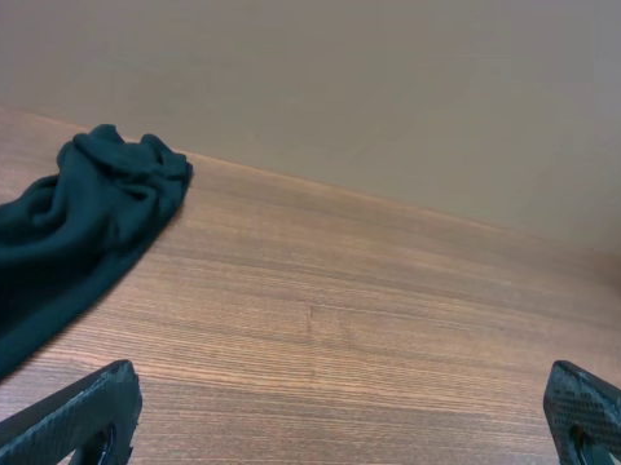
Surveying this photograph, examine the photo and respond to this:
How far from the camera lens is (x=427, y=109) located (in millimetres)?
574

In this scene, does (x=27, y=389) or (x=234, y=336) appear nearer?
(x=27, y=389)

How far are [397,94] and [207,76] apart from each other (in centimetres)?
25.0

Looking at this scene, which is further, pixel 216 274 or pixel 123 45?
pixel 123 45

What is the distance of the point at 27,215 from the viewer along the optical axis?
1.086 ft

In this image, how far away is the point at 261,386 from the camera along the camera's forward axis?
302 mm

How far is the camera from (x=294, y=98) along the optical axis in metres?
0.56

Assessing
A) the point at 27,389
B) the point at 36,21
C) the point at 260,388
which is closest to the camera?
the point at 27,389

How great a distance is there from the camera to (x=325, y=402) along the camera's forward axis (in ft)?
1.00

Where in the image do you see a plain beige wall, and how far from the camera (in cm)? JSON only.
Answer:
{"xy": [450, 89], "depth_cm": 55.9}

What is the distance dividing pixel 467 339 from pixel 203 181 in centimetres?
36.1

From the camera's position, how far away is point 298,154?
60.9cm

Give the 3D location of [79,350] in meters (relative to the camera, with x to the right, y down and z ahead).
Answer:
(-0.152, 0.078, 0.290)

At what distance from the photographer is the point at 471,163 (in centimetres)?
62.4

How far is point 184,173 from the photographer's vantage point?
50.8 centimetres

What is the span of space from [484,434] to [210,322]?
0.23m

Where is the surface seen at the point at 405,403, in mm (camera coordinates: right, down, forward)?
(74, 134, 321)

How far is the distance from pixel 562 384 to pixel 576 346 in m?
0.46
